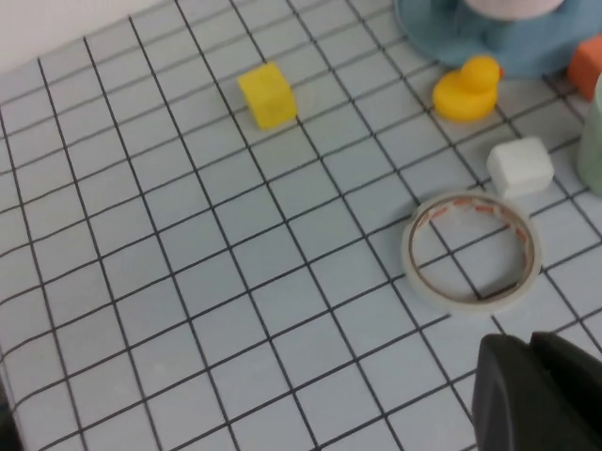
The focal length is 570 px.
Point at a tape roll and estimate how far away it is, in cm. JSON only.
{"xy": [471, 250], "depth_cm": 40.6}
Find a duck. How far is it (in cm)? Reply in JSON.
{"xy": [466, 88], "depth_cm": 44.4}
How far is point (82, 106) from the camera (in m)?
0.528
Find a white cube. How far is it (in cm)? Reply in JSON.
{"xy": [520, 165], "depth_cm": 40.2}
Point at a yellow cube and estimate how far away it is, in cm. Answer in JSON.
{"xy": [270, 95], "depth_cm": 46.6}
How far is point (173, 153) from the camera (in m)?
0.487
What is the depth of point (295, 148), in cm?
47.1
